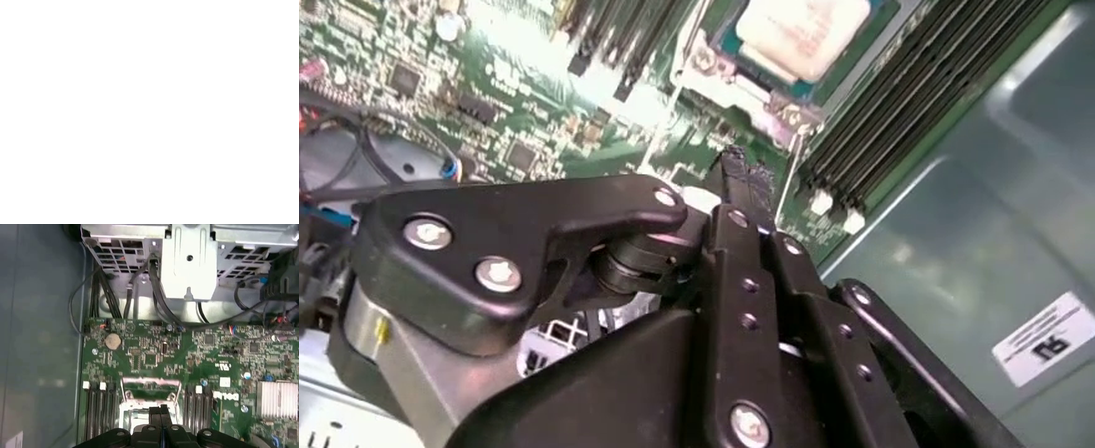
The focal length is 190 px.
Give the depth of the point at <15, 352> relative to the camera.
roughly 12.3 centimeters

If you stretched a string from the cpu cover located at <150, 380> straight to the green motherboard located at <149, 359>, how long would it be?
roughly 2.7 centimeters

the depth at the green motherboard located at <149, 359>?
roughly 23.8 centimeters

What is the Euclidean distance between the point at <189, 315> and the point at <15, 352>?
roughly 20.0 centimeters

Estimate how far from the lens the cpu cover located at <150, 380> is.
roughly 23.7 centimeters

Let me check the distance from the point at <90, 438> to the point at <214, 349>.
roughly 19.3 centimeters

Where along the depth axis is the point at <251, 422>, counting from the camera?
roughly 23.3 centimeters

